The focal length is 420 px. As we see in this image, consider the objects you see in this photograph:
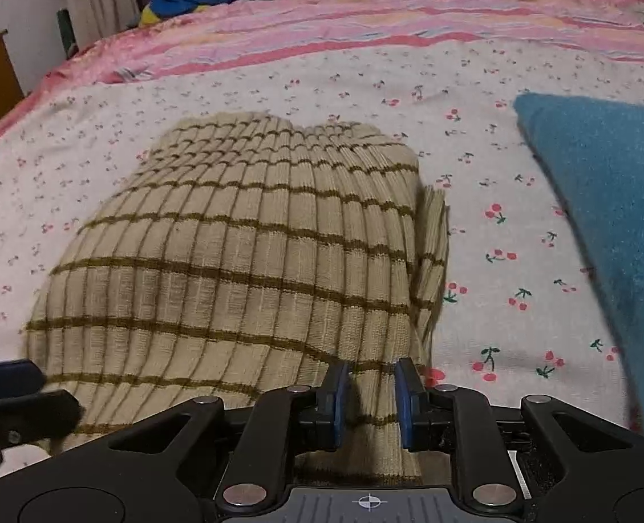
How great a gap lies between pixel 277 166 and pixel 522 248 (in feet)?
0.469

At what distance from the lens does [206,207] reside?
18.6 cm

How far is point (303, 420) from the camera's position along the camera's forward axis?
0.089m

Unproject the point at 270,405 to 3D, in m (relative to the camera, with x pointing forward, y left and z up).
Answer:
(0.089, 0.012, -0.031)

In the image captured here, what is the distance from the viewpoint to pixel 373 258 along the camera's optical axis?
0.186 meters

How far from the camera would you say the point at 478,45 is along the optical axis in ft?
1.596

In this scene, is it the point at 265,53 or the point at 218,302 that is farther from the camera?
the point at 265,53

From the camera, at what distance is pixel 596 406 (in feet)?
0.497

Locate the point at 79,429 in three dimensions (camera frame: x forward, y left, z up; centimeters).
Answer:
(13.6, 9.6, -6.4)

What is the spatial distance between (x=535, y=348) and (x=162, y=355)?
16.0 centimetres

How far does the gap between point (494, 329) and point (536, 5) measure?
2.541 feet

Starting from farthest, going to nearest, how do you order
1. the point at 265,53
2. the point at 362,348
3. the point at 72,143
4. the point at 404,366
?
the point at 265,53
the point at 72,143
the point at 362,348
the point at 404,366

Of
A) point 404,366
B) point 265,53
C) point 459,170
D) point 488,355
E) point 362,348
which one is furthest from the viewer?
point 265,53

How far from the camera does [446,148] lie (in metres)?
0.316

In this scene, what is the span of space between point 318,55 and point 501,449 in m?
0.548

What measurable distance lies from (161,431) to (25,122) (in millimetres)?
711

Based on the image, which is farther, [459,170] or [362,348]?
[459,170]

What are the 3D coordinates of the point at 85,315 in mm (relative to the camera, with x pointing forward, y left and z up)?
(155, 98, -22)

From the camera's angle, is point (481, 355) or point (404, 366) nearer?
point (404, 366)

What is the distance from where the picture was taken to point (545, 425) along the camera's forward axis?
71 mm

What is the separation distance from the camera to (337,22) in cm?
63.6

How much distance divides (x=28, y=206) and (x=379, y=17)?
0.601 meters

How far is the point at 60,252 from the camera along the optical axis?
0.297 metres
